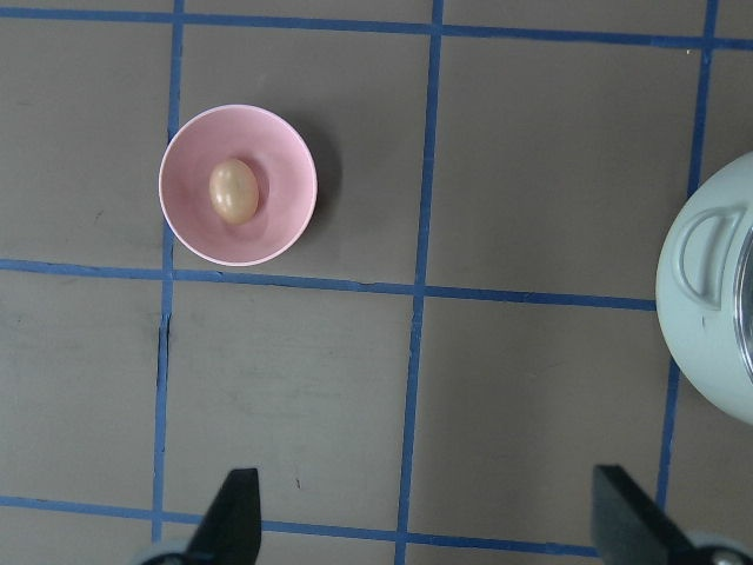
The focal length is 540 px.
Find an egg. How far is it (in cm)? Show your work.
Pixel: (233, 185)
Opposite edges: (234, 159), (234, 224)
Size in pixels = 224 - 159 = 65 px
Actual size ≈ 5.9 cm
Depth = focal length * actual size / size in pixels = 540 * 5.9 / 65 = 49.0 cm
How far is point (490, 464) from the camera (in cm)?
51.6
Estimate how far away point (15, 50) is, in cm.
51.7
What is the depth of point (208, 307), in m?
0.522
